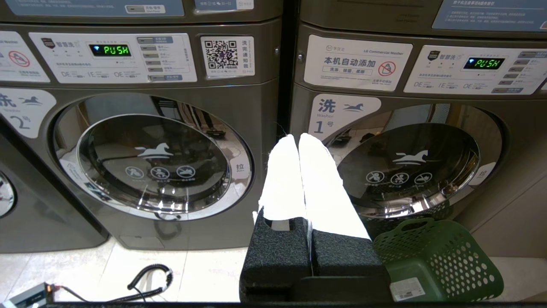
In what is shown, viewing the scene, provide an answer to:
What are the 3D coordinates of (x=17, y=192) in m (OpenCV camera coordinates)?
(-0.814, 0.120, 0.876)

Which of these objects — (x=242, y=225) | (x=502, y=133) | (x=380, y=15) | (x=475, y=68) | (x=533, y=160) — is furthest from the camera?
(x=242, y=225)

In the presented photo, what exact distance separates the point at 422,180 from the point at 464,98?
1.056 ft

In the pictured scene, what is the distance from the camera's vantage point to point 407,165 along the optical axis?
79.4 cm

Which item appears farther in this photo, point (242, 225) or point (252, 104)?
point (242, 225)

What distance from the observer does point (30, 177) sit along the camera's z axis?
0.846 m

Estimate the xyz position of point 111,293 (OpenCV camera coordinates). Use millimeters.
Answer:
(-648, 553, 1099)

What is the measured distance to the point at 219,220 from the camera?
1.041 meters

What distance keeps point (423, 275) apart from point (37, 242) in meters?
1.611

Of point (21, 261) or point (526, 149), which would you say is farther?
point (21, 261)

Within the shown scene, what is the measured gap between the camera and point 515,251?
1215 mm

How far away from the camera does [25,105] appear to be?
608 mm

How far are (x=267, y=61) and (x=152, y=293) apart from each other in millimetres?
1023

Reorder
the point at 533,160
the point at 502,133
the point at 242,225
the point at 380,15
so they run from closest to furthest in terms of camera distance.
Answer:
the point at 380,15 → the point at 502,133 → the point at 533,160 → the point at 242,225

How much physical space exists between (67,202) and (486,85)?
1.273 metres

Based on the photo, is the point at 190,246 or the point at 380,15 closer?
the point at 380,15

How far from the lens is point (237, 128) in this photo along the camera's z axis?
2.305 feet

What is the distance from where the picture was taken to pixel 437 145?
0.735m

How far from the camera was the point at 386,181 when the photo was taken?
846 millimetres

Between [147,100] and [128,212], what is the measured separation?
495 millimetres

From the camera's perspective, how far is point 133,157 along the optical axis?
2.529ft

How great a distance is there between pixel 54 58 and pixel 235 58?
340 mm

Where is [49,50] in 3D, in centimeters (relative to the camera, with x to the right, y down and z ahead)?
(-41.6, -19.2, 51.1)
